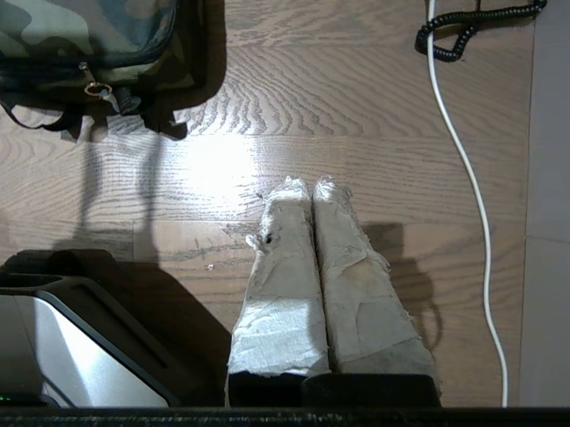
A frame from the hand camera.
Is the spot at pixel (x=543, y=147) or the bag at (x=43, y=35) the nearer one?
=> bag at (x=43, y=35)
Distance of the spot at pixel (x=169, y=202) from camera < 30 centimetres?
=> No
what's the real distance the bag at (x=43, y=35) to the spot at pixel (x=51, y=108)
[cm] Number only.
=> 15
Can you measure the spot at pixel (x=89, y=129) to the spot at pixel (x=543, y=147) in cm? Number only.
=> 68
The spot at pixel (x=297, y=86) is less than 38 centimetres from camera, true?
=> No
